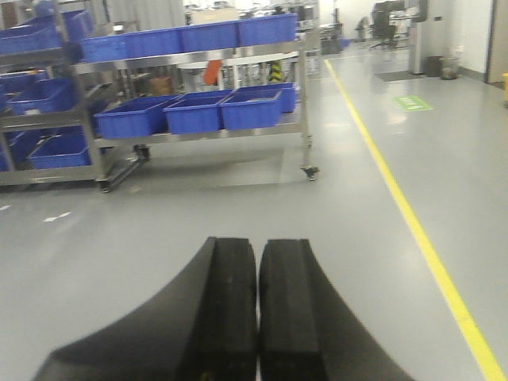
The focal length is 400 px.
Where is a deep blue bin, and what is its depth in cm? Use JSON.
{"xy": [194, 115], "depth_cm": 242.3}
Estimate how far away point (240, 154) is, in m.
3.310
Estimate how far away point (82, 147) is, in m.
3.094
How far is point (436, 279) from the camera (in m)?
1.560
